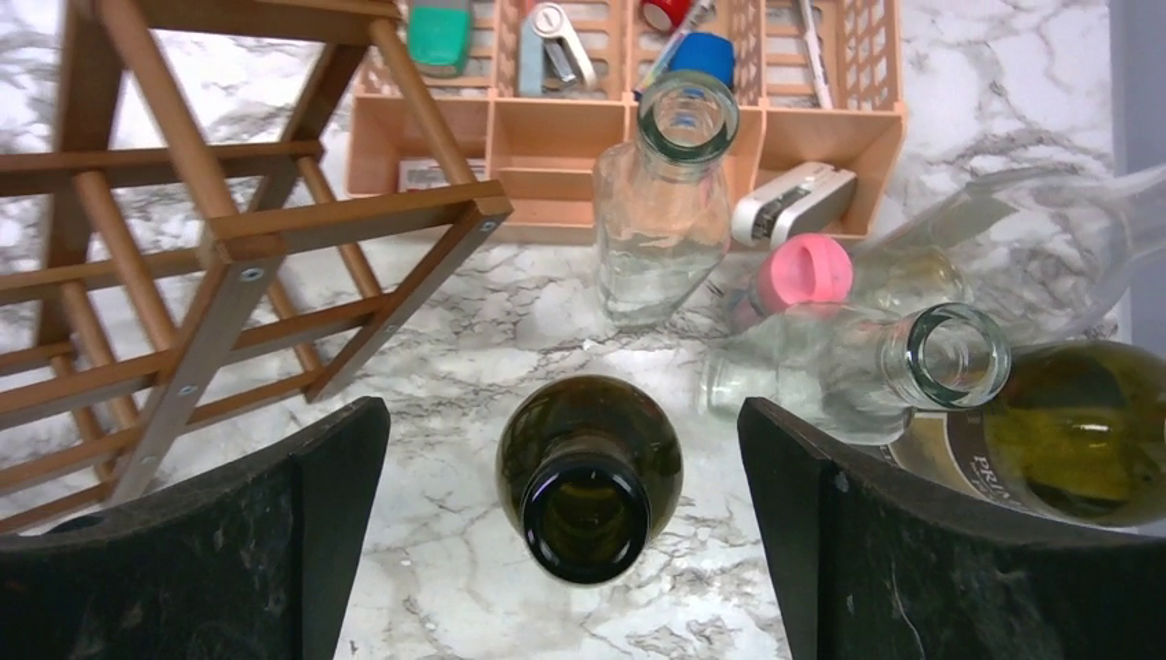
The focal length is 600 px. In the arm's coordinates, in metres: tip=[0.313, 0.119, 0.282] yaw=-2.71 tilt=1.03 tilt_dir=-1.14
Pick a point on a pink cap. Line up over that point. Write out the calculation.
Pink cap: pixel (807, 271)
Where the gripper would land: (573, 415)
Gap right in the image ~ 0.113 m
Gap up in the image ~ 0.071 m
Image right, in the arm's axes = (cos(yaw), sin(yaw)) = (cos(-2.71), sin(-2.71)) = (-0.908, -0.418)
Image up, in the arm's axes = (-sin(yaw), cos(yaw)) = (0.418, -0.908)
Move = gap right * image right + gap up * image up = 0.113 * (-0.908, -0.418) + 0.071 * (0.418, -0.908) = (-0.073, -0.112) m
New position = tip + move = (0.313, 0.119) + (-0.073, -0.112) = (0.240, 0.007) m
Length of the move = sqrt((-0.073)**2 + (-0.112)**2) = 0.134 m
Lined up to begin with (within 0.02 m)? 0.134 >= 0.02, so no
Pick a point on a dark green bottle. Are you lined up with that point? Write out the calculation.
Dark green bottle: pixel (589, 470)
Where the gripper would land: (573, 415)
Gap right in the image ~ 0.006 m
Gap up in the image ~ -0.014 m
Image right, in the arm's axes = (cos(yaw), sin(yaw)) = (cos(-2.71), sin(-2.71)) = (-0.908, -0.418)
Image up, in the arm's axes = (-sin(yaw), cos(yaw)) = (0.418, -0.908)
Move = gap right * image right + gap up * image up = 0.006 * (-0.908, -0.418) + (-0.014) * (0.418, -0.908) = (-0.011, 0.010) m
New position = tip + move = (0.313, 0.119) + (-0.011, 0.010) = (0.302, 0.129) m
Length of the move = sqrt((-0.011)**2 + 0.010**2) = 0.015 m
Lined up (within 0.02 m)? 0.015 < 0.02, so yes
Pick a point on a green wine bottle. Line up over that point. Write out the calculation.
Green wine bottle: pixel (1055, 453)
Where the gripper would land: (573, 415)
Gap right in the image ~ 0.183 m
Gap up in the image ~ -0.016 m
Image right, in the arm's axes = (cos(yaw), sin(yaw)) = (cos(-2.71), sin(-2.71)) = (-0.908, -0.418)
Image up, in the arm's axes = (-sin(yaw), cos(yaw)) = (0.418, -0.908)
Move = gap right * image right + gap up * image up = 0.183 * (-0.908, -0.418) + (-0.016) * (0.418, -0.908) = (-0.173, -0.062) m
New position = tip + move = (0.313, 0.119) + (-0.173, -0.062) = (0.140, 0.057) m
Length of the move = sqrt((-0.173)**2 + (-0.062)**2) = 0.184 m
Lined up to begin with (within 0.02 m)? 0.184 >= 0.02, so no
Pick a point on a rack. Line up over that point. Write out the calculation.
Rack: pixel (253, 237)
Where the gripper would land: (573, 415)
Gap right in the image ~ -0.103 m
Gap up in the image ~ 0.058 m
Image right, in the arm's axes = (cos(yaw), sin(yaw)) = (cos(-2.71), sin(-2.71)) = (-0.908, -0.418)
Image up, in the arm's axes = (-sin(yaw), cos(yaw)) = (0.418, -0.908)
Move = gap right * image right + gap up * image up = -0.103 * (-0.908, -0.418) + 0.058 * (0.418, -0.908) = (0.118, -0.010) m
New position = tip + move = (0.313, 0.119) + (0.118, -0.010) = (0.431, 0.109) m
Length of the move = sqrt(0.118**2 + (-0.010)**2) = 0.118 m
Lined up to begin with (within 0.02 m)? 0.118 >= 0.02, so no
